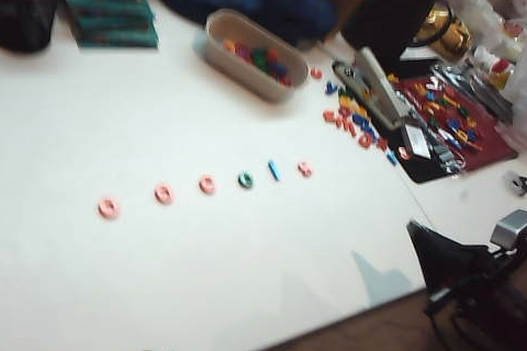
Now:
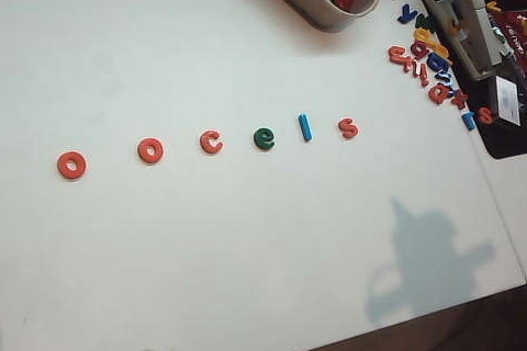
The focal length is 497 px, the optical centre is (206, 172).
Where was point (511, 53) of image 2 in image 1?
[412, 108]
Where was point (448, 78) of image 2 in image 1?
[370, 129]
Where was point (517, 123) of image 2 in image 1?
[428, 157]
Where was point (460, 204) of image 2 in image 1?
[399, 218]
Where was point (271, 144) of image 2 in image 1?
[252, 183]
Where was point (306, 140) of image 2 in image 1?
[277, 180]
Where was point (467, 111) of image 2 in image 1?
[389, 151]
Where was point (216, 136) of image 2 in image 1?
[211, 180]
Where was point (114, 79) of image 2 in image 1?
[129, 147]
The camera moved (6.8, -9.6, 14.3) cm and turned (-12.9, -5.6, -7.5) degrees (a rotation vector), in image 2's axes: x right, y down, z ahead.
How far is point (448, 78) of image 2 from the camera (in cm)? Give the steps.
Match in image 1: (370, 129)
Lens distortion: small
Without the rotation = (370, 129) rotated by (12.9, 5.6, 7.5) degrees = (447, 36)
Parallax in y = 36 - 78 = -42 px
Pixels from centre = 36 - 172 = -136 px
Depth = (focal length · move down - pixels from centre · move ahead) / parallax = (497 · (-9.6) - (-136) · 14.3) / (-42) = (-4771.2 - (-1944.8)) / (-42) = -2826.4 / (-42) = 67.3 cm
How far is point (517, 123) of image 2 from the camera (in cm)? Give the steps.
Match in image 1: (428, 157)
Lens distortion: small
Without the rotation = (428, 157) rotated by (12.9, 5.6, 7.5) degrees = (504, 74)
Parallax in y = 74 - 123 = -49 px
Pixels from centre = 74 - 172 = -98 px
Depth = (focal length · move down - pixels from centre · move ahead) / parallax = (497 · (-9.6) - (-98) · 14.3) / (-49) = (-4771.2 - (-1401.4)) / (-49) = -3369.8 / (-49) = 68.8 cm
